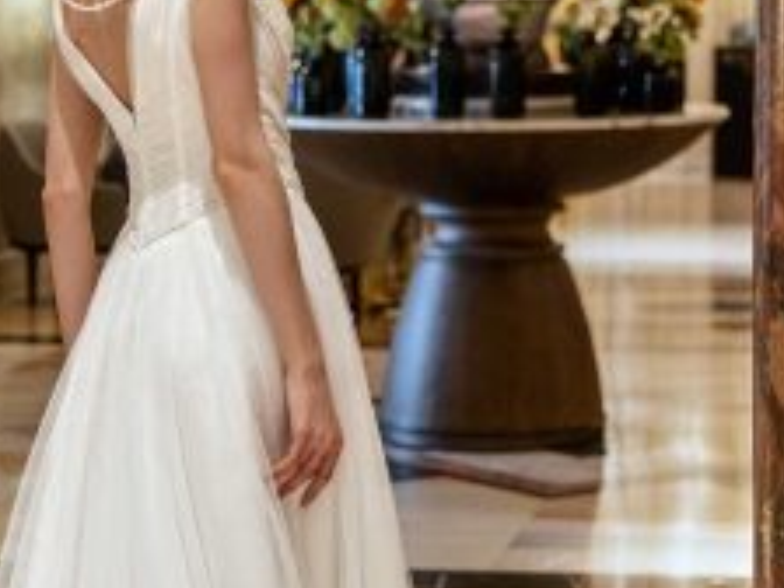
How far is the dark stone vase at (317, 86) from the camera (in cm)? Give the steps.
Edge pixels: (322, 47), (322, 117)
Actual size ≈ 19.3 cm
Size in the image = 117 - 47 = 70 px
Focal length ≈ 3330 px
Distance from the camera = focal length * actual size / size in the image = 3330 * 19.3 / 70 = 918.1 cm
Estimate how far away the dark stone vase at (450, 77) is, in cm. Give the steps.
Edge pixels: (447, 23), (447, 120)
Actual size ≈ 26.2 cm
Size in the image = 120 - 23 = 97 px
Distance from the camera = focal length * actual size / size in the image = 3330 * 26.2 / 97 = 899.4 cm
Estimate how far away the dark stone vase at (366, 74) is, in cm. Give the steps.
Edge pixels: (369, 30), (368, 120)
Actual size ≈ 24.3 cm
Size in the image = sqrt((369 - 368)^2 + (120 - 30)^2) = 90 px
Distance from the camera = focal length * actual size / size in the image = 3330 * 24.3 / 90 = 899.1 cm
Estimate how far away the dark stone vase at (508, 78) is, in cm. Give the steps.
Edge pixels: (509, 27), (507, 119)
Actual size ≈ 24.7 cm
Size in the image = sqrt((509 - 507)^2 + (119 - 27)^2) = 92 px
Distance from the camera = focal length * actual size / size in the image = 3330 * 24.7 / 92 = 894.0 cm
